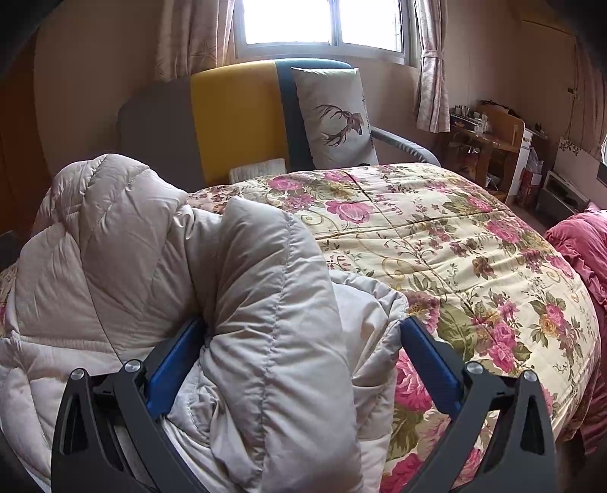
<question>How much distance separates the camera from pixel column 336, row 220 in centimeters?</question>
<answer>About 31.9 centimeters</answer>
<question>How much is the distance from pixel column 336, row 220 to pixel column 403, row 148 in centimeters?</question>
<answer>About 69.0 centimeters</answer>
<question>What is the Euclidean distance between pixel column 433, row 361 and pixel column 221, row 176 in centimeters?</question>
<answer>About 102.4 centimeters</answer>
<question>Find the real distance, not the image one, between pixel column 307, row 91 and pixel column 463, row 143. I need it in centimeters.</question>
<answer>About 130.6 centimeters</answer>
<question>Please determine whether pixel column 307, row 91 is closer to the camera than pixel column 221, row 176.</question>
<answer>Yes</answer>
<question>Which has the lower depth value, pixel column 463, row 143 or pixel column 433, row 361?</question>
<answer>Pixel column 433, row 361</answer>
